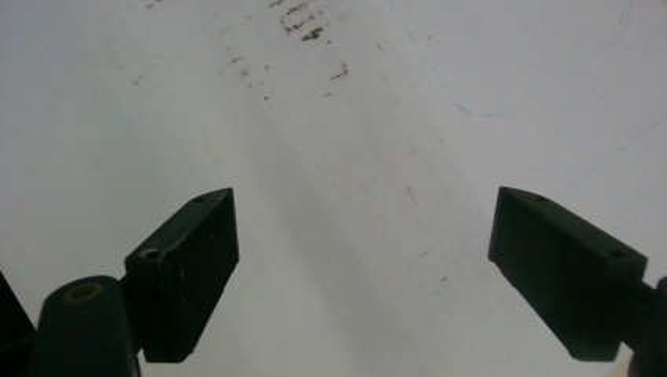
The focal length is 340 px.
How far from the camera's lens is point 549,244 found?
3.09 inches

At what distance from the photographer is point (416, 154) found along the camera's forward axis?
0.774 ft

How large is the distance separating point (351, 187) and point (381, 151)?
3.2 cm

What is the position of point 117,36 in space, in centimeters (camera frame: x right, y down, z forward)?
(-13.9, -9.8, 21.9)

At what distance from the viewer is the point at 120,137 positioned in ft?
0.701

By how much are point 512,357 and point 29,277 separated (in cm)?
30.9

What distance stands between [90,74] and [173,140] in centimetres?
6.7

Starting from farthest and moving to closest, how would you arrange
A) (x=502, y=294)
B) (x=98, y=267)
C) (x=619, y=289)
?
(x=502, y=294), (x=98, y=267), (x=619, y=289)

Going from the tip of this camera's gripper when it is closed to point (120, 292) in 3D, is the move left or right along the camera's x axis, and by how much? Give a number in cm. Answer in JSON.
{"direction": "left", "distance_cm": 4.9}

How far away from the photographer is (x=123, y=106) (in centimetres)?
21.6

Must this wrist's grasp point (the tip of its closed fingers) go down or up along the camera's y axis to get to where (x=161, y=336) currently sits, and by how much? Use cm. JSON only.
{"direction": "down", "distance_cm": 2.3}

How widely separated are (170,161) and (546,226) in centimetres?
20.7

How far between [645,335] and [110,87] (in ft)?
0.875

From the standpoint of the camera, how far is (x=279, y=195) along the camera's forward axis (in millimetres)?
222

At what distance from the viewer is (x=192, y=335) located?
7.2 centimetres

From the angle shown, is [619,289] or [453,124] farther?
[453,124]

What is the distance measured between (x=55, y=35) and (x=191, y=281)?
235mm

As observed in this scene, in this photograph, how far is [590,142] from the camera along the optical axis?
253mm

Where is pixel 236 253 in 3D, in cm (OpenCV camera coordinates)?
(-2.8, 1.9, 10.1)

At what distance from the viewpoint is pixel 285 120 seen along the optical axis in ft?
0.745

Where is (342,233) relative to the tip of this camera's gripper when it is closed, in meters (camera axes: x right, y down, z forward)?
(-0.003, 0.023, 0.112)

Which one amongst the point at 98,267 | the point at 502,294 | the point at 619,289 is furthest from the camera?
the point at 502,294

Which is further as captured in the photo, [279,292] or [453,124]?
[453,124]

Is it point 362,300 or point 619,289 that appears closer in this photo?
point 619,289

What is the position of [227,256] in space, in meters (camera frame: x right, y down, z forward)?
(-0.028, 0.019, 0.092)

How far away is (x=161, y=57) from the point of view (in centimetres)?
22.1

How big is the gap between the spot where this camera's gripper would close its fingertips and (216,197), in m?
0.046
